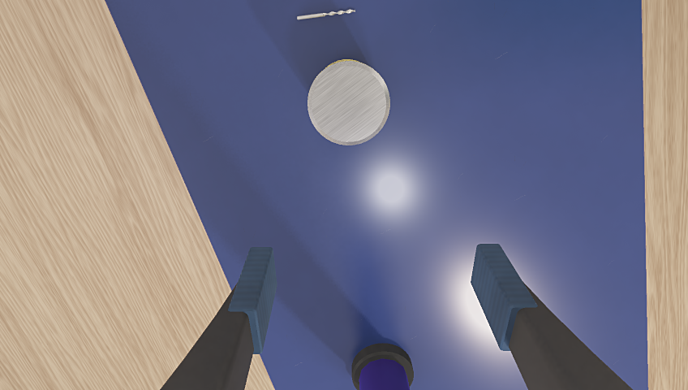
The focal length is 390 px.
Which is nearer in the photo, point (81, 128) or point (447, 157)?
point (447, 157)

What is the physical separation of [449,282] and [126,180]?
1.09 m

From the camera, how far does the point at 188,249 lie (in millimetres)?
1308

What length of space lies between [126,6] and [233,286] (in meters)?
0.35

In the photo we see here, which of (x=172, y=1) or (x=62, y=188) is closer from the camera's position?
(x=172, y=1)

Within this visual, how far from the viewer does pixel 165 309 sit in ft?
4.55

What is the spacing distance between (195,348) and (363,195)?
1.319ft

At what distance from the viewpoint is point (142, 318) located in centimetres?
140.1

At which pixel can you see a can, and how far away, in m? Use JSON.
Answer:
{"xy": [348, 102], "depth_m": 0.346}

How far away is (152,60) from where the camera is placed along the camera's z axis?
437 mm

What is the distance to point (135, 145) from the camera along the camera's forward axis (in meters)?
1.19

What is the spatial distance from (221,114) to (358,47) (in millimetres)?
174

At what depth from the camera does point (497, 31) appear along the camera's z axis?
429 mm

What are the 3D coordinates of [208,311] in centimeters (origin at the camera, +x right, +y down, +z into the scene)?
(-48.3, 41.4, 139.3)

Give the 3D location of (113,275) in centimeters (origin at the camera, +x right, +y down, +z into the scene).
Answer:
(-78.6, 27.6, 134.1)

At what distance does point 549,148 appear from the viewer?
47.4 centimetres

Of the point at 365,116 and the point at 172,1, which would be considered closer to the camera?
the point at 365,116

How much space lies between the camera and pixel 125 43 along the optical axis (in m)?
0.43
